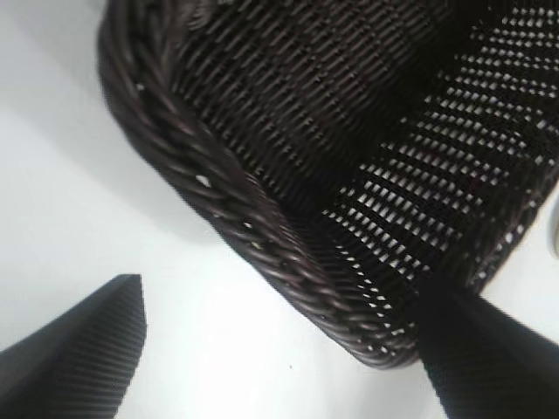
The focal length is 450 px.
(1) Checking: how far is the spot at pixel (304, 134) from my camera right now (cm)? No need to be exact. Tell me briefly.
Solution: The depth of the spot at pixel (304, 134) is 28 centimetres.
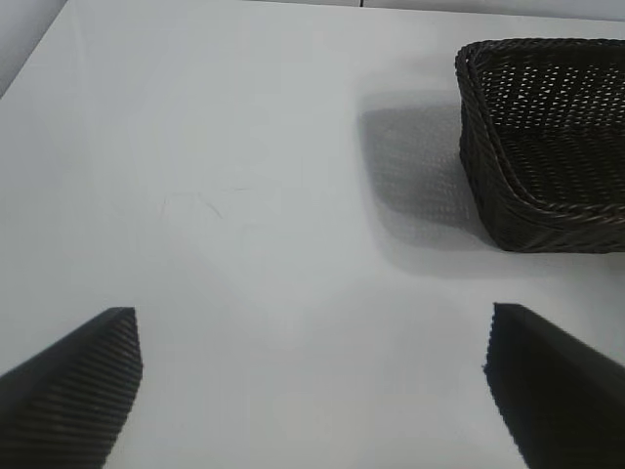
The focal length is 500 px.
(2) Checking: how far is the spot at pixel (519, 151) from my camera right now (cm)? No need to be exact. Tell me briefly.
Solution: The depth of the spot at pixel (519, 151) is 50 centimetres.
